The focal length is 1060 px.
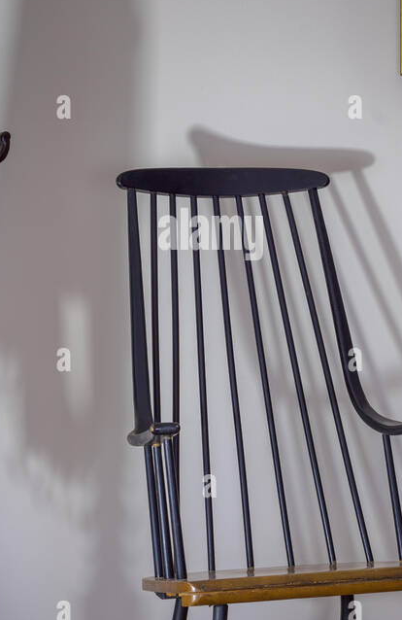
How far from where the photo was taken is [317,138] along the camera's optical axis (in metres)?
2.41

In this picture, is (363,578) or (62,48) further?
(62,48)

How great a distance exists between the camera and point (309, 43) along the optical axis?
2407mm

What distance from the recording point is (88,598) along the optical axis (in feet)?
7.97

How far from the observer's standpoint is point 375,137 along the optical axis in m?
2.42

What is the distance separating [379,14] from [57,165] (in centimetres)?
81

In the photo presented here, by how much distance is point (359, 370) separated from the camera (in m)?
2.43

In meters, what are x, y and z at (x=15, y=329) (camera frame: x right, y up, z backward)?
(-0.42, -0.04, -2.43)

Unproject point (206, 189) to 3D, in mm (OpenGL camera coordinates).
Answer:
(11, 253, -2216)

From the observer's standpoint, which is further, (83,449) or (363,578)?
(83,449)

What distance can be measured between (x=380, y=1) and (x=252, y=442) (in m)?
1.05

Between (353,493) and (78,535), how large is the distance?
2.23 feet

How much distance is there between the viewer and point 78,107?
242 centimetres

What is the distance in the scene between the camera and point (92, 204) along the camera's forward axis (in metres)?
2.43

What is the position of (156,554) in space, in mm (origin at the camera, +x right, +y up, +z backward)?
(-79, -436, -1913)

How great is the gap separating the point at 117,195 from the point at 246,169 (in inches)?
14.1

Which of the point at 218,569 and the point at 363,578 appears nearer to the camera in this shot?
the point at 363,578

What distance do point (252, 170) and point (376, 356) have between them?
0.53 metres

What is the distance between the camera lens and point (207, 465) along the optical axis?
224cm

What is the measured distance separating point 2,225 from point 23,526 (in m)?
0.68

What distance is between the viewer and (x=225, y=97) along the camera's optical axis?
2414 millimetres
